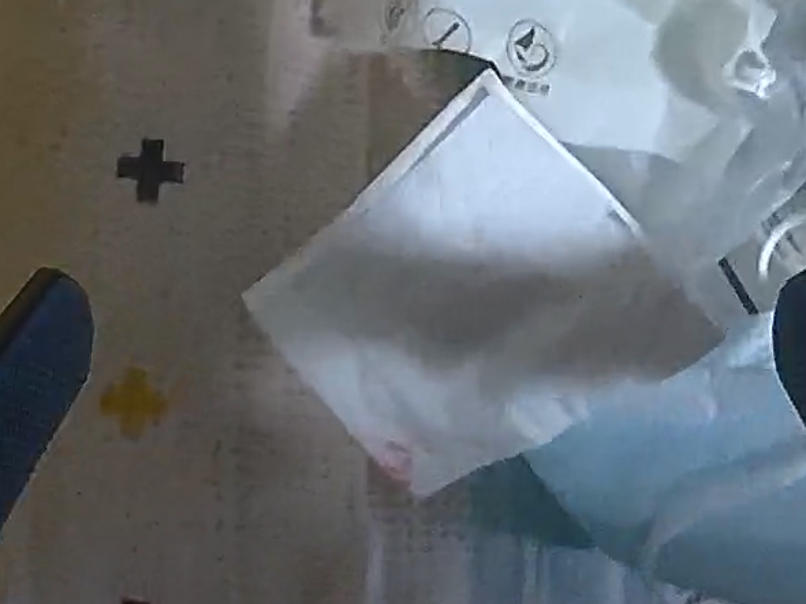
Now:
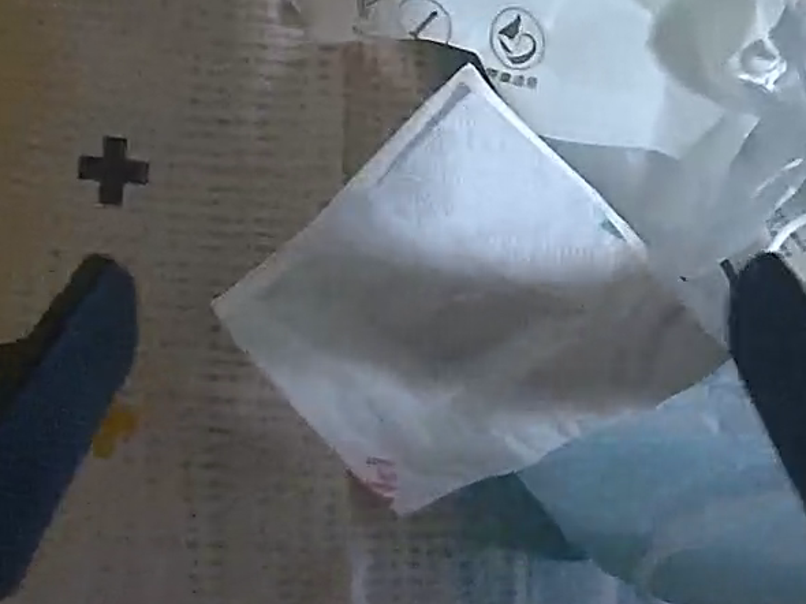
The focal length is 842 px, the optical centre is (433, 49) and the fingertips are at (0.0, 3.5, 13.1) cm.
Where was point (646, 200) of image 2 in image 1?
[648, 200]
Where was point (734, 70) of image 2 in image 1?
[728, 78]
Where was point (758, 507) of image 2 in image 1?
[755, 492]
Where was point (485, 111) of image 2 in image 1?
[504, 113]
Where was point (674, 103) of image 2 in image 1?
[674, 110]
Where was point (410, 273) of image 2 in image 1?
[429, 265]
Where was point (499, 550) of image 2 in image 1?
[510, 534]
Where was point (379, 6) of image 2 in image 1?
[405, 18]
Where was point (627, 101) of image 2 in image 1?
[632, 108]
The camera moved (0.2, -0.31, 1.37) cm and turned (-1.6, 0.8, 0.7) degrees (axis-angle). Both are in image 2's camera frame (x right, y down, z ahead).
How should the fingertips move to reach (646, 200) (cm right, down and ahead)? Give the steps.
Same point in image 1: (648, 200)
Lens distortion: small
Without the rotation = (648, 200) rotated by (1.6, -0.8, -0.7) degrees = (636, 173)
Shift in y = 173 - 200 = -27 px
Pixels from centre = 173 - 49 = 124 px
Depth = (focal length * move down - pixels from centre * move ahead) / shift = (842 * (-0.31) - 124 * 1.37) / (-27) = (-261.02 - 169.88) / (-27) = -430.9 / (-27) = 16.0 cm
Right of the camera ≈ 4.2 cm
Down from the camera ≈ 3.0 cm
Offset = (right, down, depth) - fingertips = (4.2, 3.0, 16.0) - (0.0, 3.5, 13.1) = (4.2, -0.5, 2.9) cm
Between the fingers? no
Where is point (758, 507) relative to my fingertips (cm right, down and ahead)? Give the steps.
Same point in image 1: (755, 492)
Lens distortion: too large to triangulate
Depth ≈ 12.6 cm
Right of the camera ≈ 5.8 cm
Down from the camera ≈ 8.2 cm
Offset = (right, down, depth) - fingertips = (5.8, 8.2, 12.6) - (0.0, 3.5, 13.1) = (5.8, 4.7, -0.5) cm
Between the fingers? no
